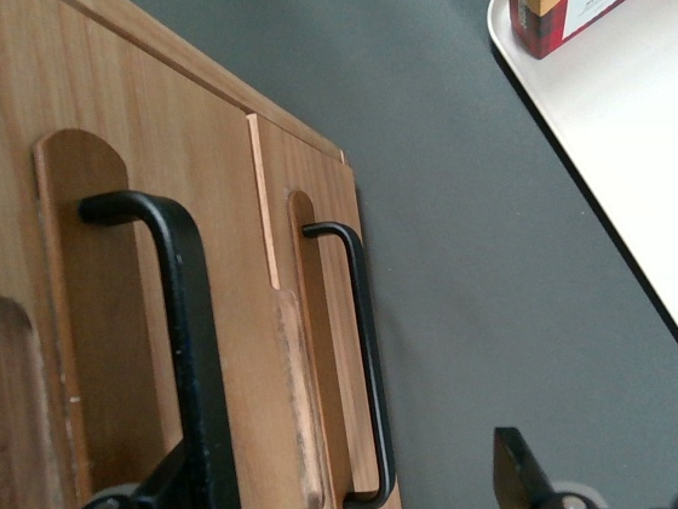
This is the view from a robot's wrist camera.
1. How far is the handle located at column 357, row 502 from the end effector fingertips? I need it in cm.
13.7cm
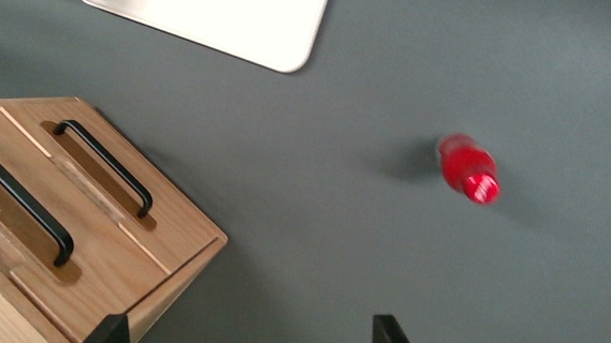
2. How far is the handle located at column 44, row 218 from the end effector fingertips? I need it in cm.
32.1cm
